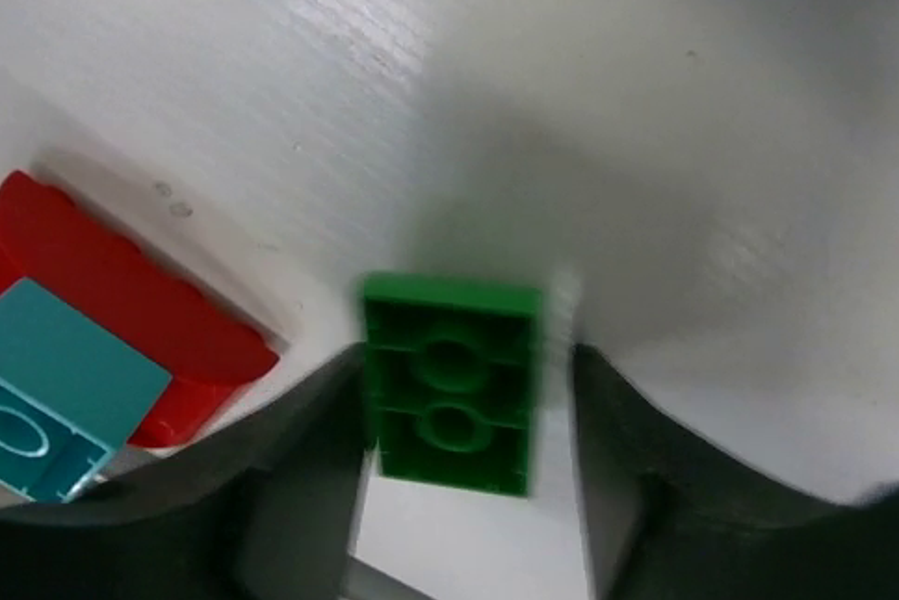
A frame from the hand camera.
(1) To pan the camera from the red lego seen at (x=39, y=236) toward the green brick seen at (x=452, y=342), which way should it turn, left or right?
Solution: Right.
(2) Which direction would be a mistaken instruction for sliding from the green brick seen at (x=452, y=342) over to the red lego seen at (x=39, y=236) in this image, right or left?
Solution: Right.
